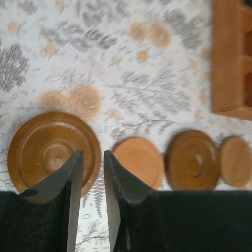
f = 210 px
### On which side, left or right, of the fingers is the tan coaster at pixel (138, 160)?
right

